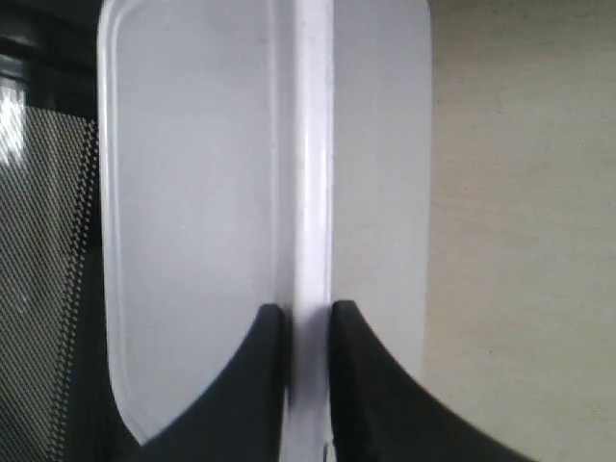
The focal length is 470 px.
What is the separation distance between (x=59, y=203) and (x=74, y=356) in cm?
8.6

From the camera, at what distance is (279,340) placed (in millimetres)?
98

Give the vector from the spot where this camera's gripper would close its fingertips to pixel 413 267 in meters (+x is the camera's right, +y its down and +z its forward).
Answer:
(0.048, -0.007, 0.089)

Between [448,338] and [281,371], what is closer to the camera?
[281,371]

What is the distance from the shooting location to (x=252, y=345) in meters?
0.094

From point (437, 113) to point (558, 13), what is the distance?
0.057 m

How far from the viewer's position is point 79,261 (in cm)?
26.1

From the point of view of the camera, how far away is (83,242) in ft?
0.857

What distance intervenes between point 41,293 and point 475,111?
0.233 meters

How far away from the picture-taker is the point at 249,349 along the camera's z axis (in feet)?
0.302

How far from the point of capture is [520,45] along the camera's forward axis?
0.190 meters

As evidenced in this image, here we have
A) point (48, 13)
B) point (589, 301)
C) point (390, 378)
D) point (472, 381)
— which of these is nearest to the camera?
point (390, 378)

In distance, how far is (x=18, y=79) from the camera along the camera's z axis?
0.748 feet

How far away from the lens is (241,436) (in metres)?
0.064

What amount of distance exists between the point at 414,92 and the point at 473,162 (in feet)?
0.139

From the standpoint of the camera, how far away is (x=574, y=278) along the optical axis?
0.168 metres

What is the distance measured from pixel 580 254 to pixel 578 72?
0.216 feet

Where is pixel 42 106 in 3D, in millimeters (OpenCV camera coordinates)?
(-132, -52, 239)

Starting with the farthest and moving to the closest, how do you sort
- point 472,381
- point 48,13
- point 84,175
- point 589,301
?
point 84,175, point 48,13, point 472,381, point 589,301

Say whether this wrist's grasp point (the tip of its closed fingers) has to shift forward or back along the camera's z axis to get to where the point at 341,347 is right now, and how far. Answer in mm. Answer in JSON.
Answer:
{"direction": "back", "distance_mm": 25}

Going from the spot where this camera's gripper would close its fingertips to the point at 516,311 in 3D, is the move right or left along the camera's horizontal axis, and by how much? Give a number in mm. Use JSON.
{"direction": "right", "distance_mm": 80}

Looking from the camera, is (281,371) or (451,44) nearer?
(281,371)

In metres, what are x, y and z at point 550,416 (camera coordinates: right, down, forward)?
(0.086, 0.073, 0.170)

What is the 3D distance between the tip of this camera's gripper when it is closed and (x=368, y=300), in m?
0.081

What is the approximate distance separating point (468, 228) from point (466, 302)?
3.0 centimetres

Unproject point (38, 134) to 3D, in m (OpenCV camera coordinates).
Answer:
(-0.135, -0.038, 0.241)

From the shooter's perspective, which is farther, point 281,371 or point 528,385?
point 528,385
